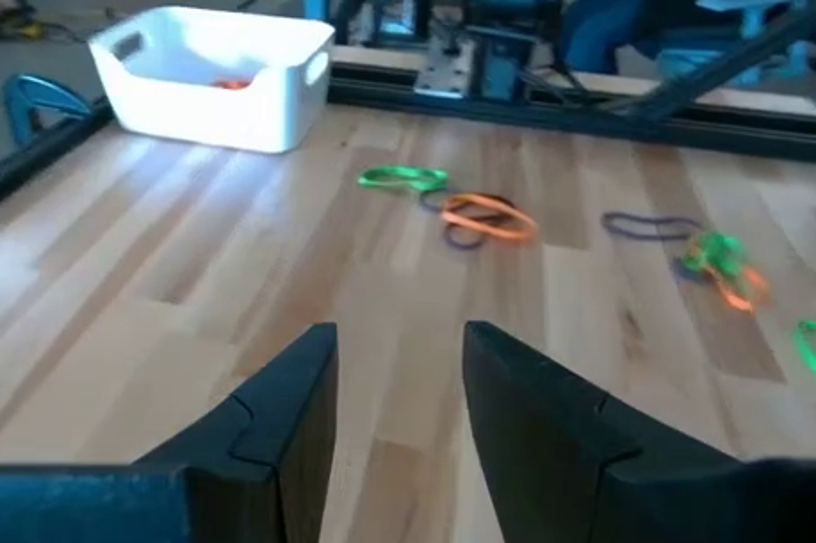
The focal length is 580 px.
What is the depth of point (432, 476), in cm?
27.0
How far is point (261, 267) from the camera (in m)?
0.389
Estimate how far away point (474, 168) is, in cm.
50.8
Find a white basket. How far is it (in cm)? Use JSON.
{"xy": [179, 48], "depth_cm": 61.3}
